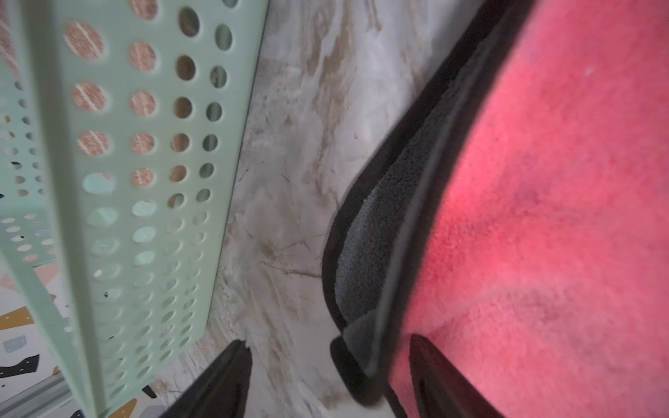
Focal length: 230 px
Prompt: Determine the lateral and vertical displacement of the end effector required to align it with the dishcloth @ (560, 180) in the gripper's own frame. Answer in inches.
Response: Move the gripper 2.8in to the right and 2.5in up.

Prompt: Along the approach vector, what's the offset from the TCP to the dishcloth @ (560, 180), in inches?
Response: Looks like 0.3in.

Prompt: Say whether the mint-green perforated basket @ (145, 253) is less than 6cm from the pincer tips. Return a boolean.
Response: False

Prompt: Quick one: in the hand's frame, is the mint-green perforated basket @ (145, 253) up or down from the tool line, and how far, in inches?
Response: Go 0.8in up.

